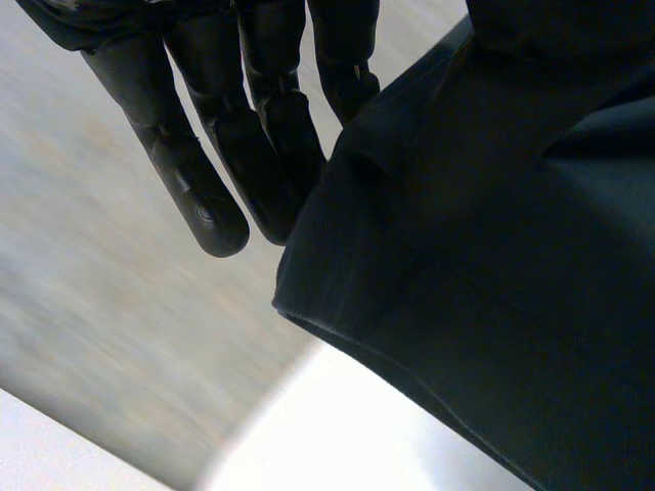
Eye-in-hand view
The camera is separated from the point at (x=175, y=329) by 55.2 centimetres.
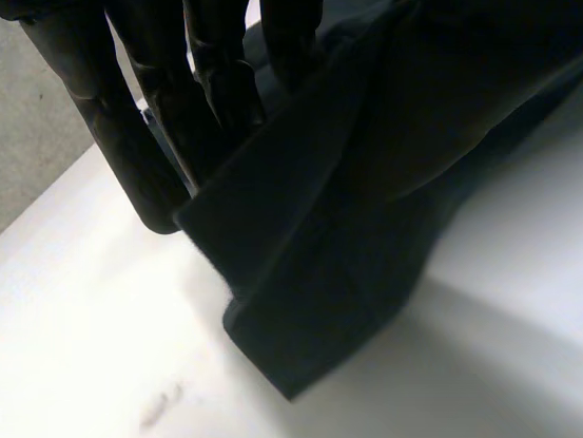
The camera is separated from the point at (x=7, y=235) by 59.7 centimetres.
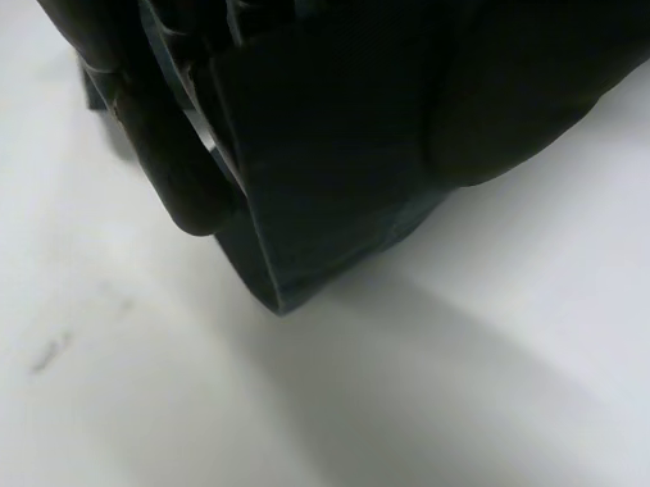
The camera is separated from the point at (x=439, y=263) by 22.3 centimetres.
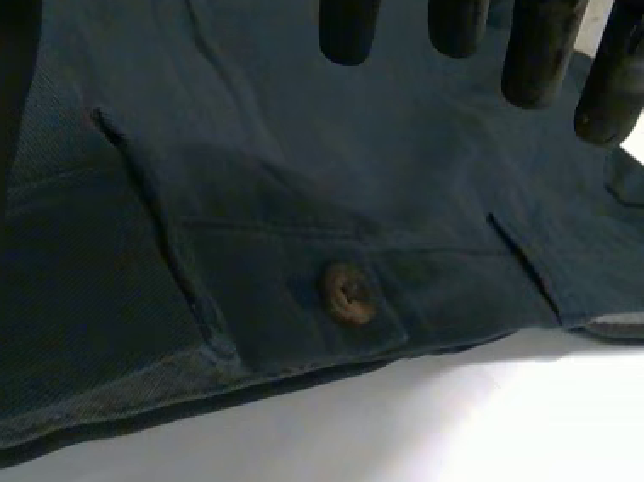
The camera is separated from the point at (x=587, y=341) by 26.4 centimetres.
